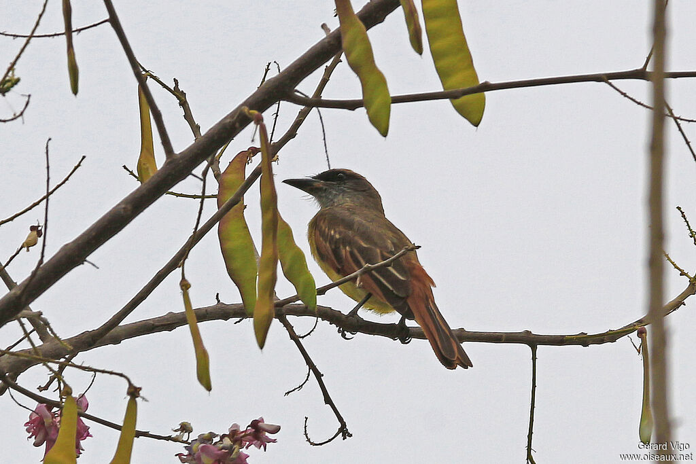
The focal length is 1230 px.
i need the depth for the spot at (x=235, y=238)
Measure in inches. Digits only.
26.8
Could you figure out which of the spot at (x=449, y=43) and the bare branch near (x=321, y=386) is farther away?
bare branch near (x=321, y=386)
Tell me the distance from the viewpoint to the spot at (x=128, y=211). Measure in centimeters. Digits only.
62.9
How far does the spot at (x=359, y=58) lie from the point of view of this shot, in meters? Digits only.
0.627
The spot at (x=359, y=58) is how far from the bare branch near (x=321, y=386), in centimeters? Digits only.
31.6
